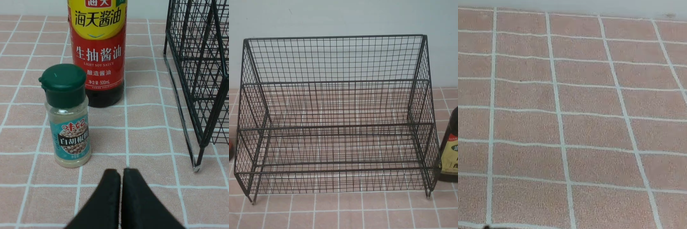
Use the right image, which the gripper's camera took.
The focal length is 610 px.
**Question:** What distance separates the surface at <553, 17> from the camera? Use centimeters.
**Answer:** The surface at <553, 17> sits about 57.9 centimeters away.

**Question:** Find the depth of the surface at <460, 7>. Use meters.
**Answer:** 0.573 meters from the camera.

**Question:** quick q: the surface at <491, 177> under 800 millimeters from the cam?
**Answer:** yes

